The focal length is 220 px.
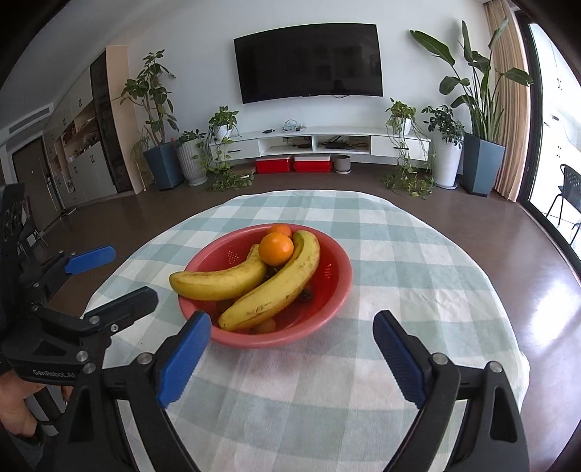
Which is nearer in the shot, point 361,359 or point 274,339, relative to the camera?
point 274,339

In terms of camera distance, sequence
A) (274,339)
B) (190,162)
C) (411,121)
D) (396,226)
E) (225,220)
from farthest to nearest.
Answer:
(190,162) → (411,121) → (225,220) → (396,226) → (274,339)

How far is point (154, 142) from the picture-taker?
2034 millimetres

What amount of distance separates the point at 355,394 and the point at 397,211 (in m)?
0.38

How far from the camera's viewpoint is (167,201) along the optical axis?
6.528 ft

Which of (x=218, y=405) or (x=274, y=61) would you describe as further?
(x=274, y=61)

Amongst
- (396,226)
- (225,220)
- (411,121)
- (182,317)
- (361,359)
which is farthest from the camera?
(411,121)

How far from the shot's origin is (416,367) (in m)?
0.07

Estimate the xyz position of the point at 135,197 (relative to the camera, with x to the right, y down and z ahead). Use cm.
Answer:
(-206.7, -72.6, 236.7)

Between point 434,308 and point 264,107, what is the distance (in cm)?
225.6

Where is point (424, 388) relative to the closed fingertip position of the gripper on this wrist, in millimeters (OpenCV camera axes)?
(45, 11, -73)

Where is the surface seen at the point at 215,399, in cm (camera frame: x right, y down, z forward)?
(-7.6, 14.7, 17.9)

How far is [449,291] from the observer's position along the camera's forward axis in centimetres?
24.8

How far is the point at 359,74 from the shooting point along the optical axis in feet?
4.72

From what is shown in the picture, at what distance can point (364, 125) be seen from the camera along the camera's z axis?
1.80m

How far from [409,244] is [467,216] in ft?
4.80

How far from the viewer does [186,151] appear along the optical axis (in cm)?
192.3

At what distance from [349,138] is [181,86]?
6.384ft

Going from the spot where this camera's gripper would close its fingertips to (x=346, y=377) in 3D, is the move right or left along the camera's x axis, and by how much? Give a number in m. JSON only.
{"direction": "right", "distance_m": 0.052}

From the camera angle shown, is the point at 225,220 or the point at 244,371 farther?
the point at 225,220

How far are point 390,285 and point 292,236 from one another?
5.78 inches

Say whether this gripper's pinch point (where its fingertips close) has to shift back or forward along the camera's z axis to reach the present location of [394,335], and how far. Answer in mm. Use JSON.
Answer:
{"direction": "back", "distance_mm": 44}

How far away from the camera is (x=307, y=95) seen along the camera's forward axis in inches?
66.41

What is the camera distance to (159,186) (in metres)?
2.25

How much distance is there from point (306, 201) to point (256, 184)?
1565 mm

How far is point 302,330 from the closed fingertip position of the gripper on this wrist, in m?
0.06

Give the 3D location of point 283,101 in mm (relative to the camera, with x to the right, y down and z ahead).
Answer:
(-73, -1462, 1794)
